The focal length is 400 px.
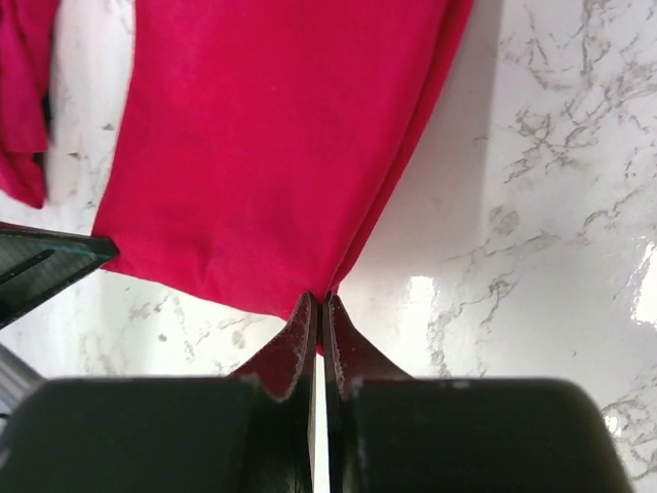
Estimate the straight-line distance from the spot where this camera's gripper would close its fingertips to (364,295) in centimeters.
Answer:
7.7

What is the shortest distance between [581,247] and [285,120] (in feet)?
0.500

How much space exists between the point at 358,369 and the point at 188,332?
0.267 m

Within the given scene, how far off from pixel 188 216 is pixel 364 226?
11.9cm

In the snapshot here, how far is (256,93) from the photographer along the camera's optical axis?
0.222 meters

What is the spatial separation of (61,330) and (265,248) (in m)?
0.368

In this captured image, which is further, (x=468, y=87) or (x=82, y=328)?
(x=82, y=328)

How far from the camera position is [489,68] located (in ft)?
0.562

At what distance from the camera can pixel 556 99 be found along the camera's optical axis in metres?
0.159

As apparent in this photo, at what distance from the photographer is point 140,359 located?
365 mm

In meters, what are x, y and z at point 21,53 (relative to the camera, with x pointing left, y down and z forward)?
(0.268, -0.169, 0.348)

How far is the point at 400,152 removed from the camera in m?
0.189

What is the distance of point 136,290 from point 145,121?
6.06 inches

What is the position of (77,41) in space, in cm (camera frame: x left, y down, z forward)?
(21.7, -17.9, 34.5)

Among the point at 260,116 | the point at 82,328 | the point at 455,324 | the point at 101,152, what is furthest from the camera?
the point at 82,328

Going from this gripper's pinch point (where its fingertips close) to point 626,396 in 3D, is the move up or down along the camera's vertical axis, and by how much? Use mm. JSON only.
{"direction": "down", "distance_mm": 40}

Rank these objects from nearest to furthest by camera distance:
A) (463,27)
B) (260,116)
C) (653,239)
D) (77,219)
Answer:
(653,239) < (463,27) < (260,116) < (77,219)

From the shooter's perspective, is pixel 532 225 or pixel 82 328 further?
pixel 82 328

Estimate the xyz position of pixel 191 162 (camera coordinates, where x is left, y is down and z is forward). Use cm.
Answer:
(8.4, -5.3, 25.0)

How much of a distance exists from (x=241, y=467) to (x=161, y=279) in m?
0.247

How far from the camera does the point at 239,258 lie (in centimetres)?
22.5

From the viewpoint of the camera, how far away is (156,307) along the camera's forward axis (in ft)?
1.106

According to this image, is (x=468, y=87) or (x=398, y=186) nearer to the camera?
(x=468, y=87)

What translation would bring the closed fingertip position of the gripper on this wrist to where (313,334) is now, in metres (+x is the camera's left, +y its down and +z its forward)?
(0.002, 0.002, -0.044)

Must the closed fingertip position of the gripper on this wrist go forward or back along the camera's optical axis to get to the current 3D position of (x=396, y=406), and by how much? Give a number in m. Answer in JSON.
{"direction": "back", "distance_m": 0.116}

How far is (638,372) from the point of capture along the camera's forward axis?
15.8cm

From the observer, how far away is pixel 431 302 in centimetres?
20.1
